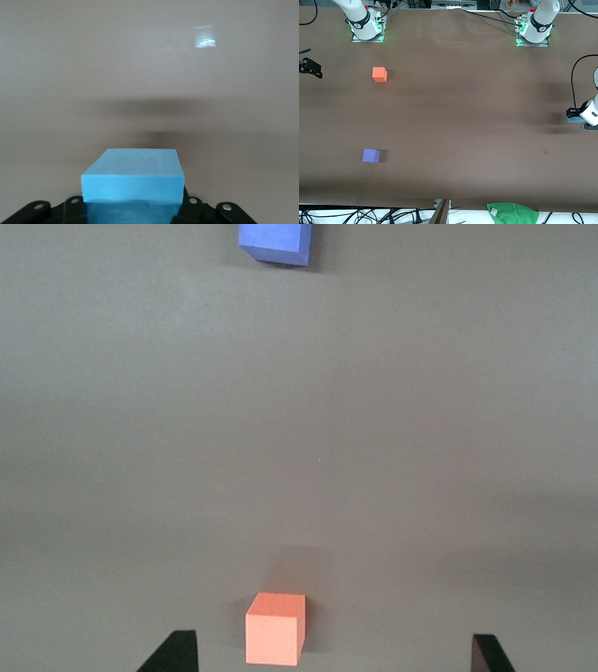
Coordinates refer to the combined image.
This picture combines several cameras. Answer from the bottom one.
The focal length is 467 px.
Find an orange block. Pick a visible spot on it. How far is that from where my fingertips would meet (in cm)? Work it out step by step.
Where the fingertips would meet: pixel (338, 642), depth ~ 16.4 cm
Orange block: pixel (276, 629), depth ~ 53.3 cm
Forward = object depth - fingertip depth = 53.3 - 16.4 = 36.9 cm
Right of the fingertips ~ -9.5 cm
Down from the fingertips ~ 12.0 cm
Straight-line distance = sqrt(forward**2 + right**2 + down**2) = sqrt(36.9**2 + (-9.5)**2 + 12.0**2) = 39.9 cm
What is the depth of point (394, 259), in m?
0.504
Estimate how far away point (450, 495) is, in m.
0.557
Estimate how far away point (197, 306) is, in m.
0.518
